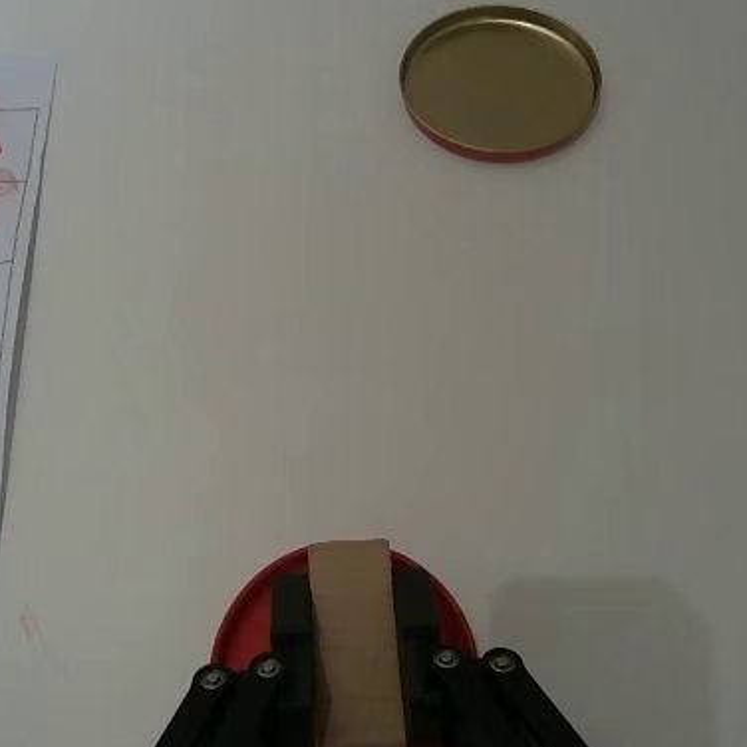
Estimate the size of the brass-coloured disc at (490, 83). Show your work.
Actual size ≈ 6.6 cm
Edge pixels: (402, 83), (600, 83)
Apparent size = 600 - 402 = 198 px
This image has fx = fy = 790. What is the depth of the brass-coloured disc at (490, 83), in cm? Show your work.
Depth = focal length · actual size / apparent size = 790 · 6.6 / 198 = 26.3 cm
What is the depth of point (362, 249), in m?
0.244
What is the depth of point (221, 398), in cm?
22.7
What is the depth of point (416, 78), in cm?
26.4
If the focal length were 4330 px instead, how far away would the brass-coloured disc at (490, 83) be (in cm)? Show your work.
Depth = focal length · actual size / apparent size = 4330 · 6.6 / 198 = 144.3 cm
